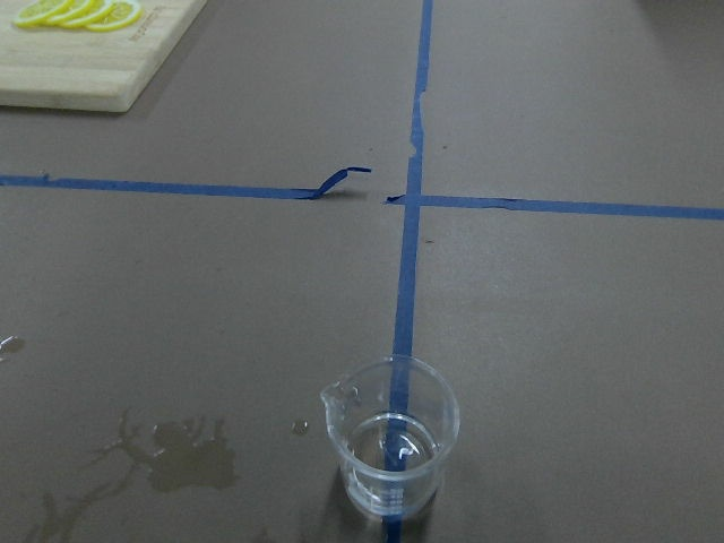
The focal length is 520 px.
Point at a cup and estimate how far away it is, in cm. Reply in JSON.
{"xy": [393, 412], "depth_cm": 25.8}
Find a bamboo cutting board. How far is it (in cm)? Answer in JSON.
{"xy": [61, 68], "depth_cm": 44.2}
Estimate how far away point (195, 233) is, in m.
0.339
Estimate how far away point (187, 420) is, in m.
0.259
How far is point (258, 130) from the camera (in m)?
0.407
